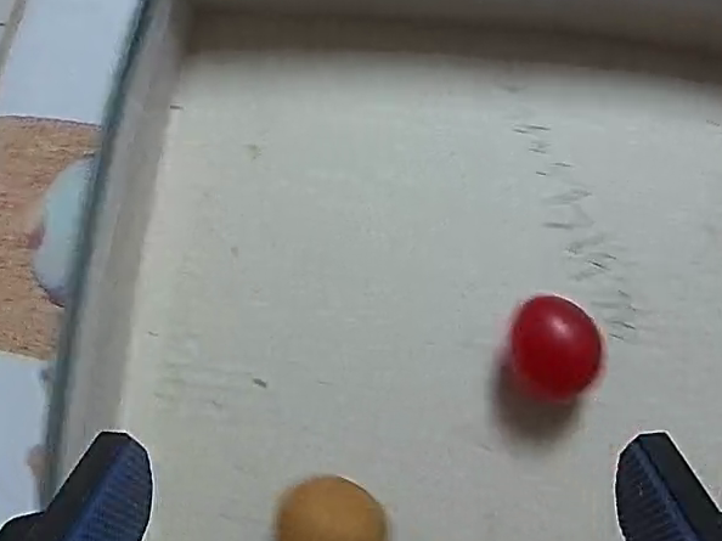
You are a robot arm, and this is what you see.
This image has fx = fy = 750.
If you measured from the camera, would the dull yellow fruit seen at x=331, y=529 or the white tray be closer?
The dull yellow fruit is closest.
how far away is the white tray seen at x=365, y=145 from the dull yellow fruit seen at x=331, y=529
Just about 9.4 cm.
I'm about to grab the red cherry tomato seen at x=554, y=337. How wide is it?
2.0 cm wide.
